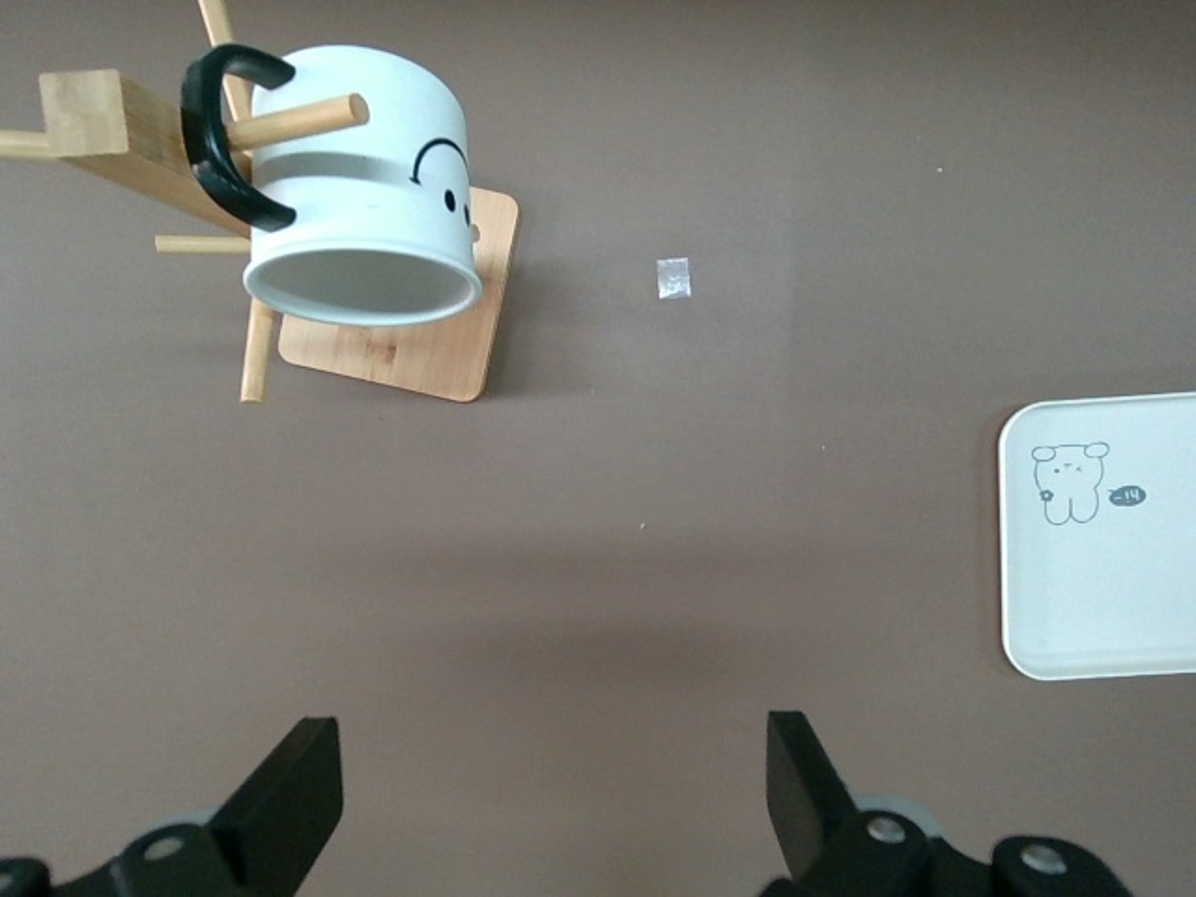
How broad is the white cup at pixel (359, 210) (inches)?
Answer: 3.9 inches.
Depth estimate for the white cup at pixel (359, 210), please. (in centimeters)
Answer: 26.8 centimeters.
